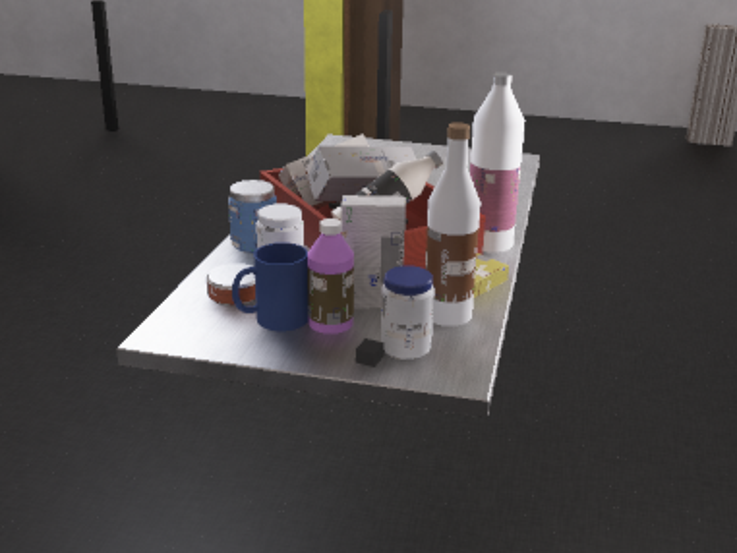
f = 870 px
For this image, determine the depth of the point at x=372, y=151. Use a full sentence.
The z-distance from the camera to the point at x=372, y=151 is 1.59m.
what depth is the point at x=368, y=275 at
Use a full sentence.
The point at x=368, y=275 sits 1.33m from the camera.
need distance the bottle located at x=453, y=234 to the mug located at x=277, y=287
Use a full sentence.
The 3D distance between the bottle located at x=453, y=234 and the mug located at x=277, y=287 comes to 0.26m.
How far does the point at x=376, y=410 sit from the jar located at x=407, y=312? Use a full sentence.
In the real scene, the jar located at x=407, y=312 and the point at x=376, y=410 are separated by 1.10m, point to point.
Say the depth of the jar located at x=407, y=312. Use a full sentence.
The jar located at x=407, y=312 lies at roughly 1.18m from the camera.
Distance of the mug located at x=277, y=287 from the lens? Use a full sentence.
The mug located at x=277, y=287 sits 1.26m from the camera.
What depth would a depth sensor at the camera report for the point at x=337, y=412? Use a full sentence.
The image puts the point at x=337, y=412 at a depth of 2.23m.
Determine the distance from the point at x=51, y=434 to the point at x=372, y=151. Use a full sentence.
The direct distance between the point at x=51, y=434 and the point at x=372, y=151 works out to 1.12m.
